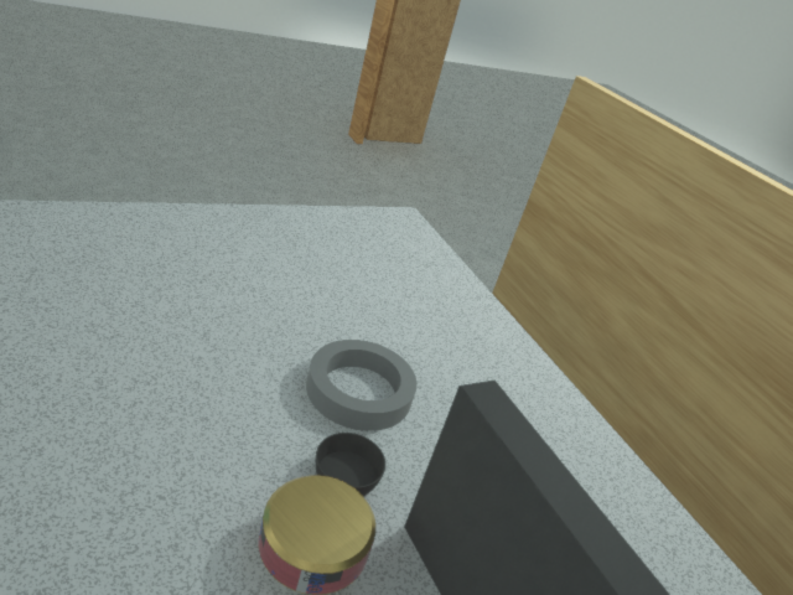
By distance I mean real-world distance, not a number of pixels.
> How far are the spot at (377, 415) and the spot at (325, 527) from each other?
approximately 14.8cm
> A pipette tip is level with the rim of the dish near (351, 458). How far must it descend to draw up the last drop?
approximately 1.9cm
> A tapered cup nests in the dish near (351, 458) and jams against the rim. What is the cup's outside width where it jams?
approximately 5.9cm
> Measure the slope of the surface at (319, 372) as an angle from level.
approximately 1 deg
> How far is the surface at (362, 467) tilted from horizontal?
approximately 1 deg
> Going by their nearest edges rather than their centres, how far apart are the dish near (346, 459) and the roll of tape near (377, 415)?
approximately 2.6cm
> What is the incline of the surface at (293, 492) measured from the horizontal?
approximately 0 deg
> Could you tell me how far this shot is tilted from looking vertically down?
approximately 58 deg
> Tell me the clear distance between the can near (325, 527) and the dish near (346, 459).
approximately 0.4cm
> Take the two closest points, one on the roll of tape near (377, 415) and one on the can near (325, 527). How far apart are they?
approximately 9.0cm
